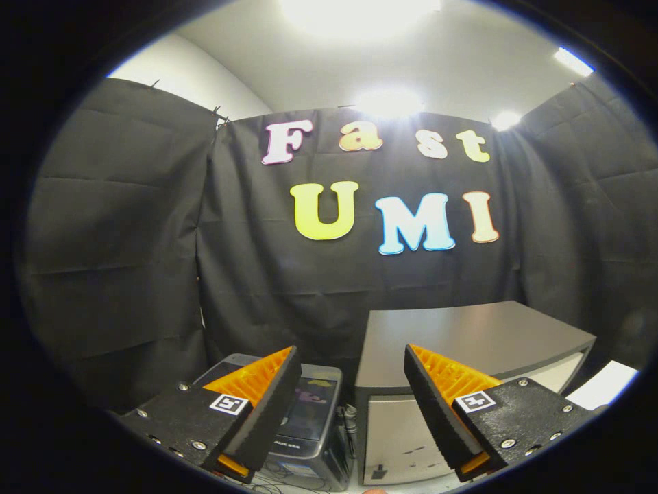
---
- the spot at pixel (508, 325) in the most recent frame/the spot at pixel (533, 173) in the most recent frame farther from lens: spot at pixel (533, 173) in the most recent frame
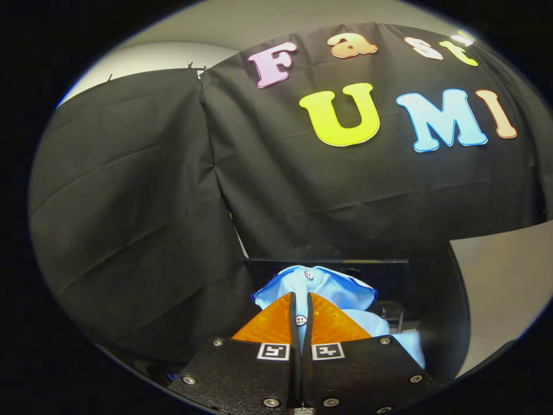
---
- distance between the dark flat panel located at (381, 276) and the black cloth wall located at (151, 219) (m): 0.800
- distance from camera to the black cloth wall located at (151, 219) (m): 0.648
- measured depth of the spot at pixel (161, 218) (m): 0.680
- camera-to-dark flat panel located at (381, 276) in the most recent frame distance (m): 0.279
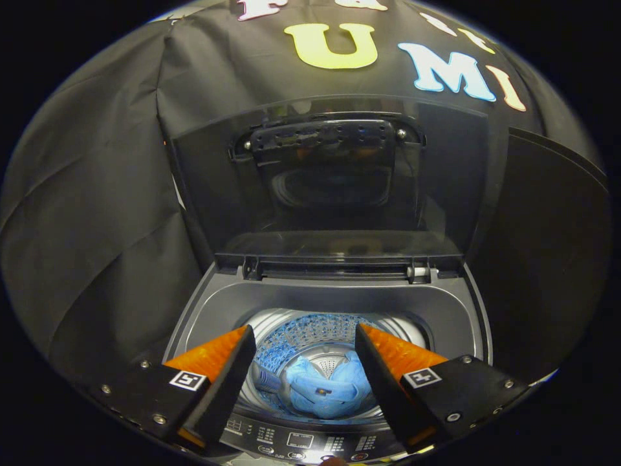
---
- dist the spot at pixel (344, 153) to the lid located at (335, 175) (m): 0.030
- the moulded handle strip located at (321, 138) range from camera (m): 0.191
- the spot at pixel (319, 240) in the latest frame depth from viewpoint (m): 0.272
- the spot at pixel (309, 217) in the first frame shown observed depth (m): 1.070
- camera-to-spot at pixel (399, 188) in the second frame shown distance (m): 0.661
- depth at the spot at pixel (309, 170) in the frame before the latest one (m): 0.793
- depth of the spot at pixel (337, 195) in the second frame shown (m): 0.779
